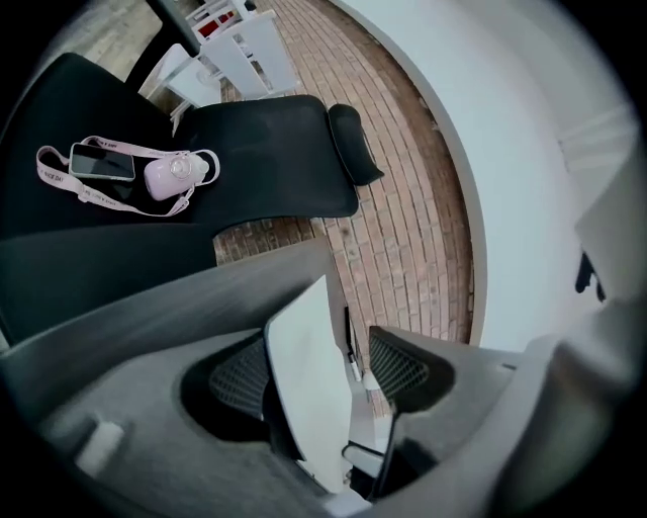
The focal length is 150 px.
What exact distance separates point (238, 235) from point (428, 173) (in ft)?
3.16

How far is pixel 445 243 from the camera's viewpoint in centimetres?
60.7

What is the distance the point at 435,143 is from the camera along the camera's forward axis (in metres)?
0.53

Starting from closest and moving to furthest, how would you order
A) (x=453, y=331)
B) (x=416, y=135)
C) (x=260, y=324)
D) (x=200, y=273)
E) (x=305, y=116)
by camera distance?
(x=200, y=273) < (x=260, y=324) < (x=305, y=116) < (x=416, y=135) < (x=453, y=331)

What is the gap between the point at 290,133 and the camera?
41.3cm

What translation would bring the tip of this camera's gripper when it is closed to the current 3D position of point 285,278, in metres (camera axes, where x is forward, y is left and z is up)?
(0.082, 0.056, 0.023)

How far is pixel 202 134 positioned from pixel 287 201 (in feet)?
1.15

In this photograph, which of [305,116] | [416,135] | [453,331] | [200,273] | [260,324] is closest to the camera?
[200,273]

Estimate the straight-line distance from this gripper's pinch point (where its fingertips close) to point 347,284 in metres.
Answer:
0.60

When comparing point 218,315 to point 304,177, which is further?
point 304,177

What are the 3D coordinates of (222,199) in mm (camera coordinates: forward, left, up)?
(351, 267, 149)

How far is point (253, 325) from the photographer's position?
11.9 cm

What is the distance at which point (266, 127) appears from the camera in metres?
0.38

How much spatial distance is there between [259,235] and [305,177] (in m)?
0.39

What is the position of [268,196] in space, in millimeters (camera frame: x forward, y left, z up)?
(390, 149, 161)

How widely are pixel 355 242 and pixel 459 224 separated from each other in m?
0.53

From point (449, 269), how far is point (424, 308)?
0.757 feet

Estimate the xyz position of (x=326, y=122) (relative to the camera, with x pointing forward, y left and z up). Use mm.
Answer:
(462, -12, 494)

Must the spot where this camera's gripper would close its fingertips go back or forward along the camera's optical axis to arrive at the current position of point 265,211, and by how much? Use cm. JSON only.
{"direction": "forward", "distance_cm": 27.6}

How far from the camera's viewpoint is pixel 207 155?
307mm

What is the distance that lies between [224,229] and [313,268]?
0.855ft

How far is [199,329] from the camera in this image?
0.216 feet

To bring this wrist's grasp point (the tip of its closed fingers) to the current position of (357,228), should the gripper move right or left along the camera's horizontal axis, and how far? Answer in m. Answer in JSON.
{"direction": "right", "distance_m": 0.143}

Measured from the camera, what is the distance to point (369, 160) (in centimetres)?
48.1

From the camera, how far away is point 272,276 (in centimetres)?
16.2

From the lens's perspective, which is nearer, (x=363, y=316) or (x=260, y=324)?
(x=260, y=324)
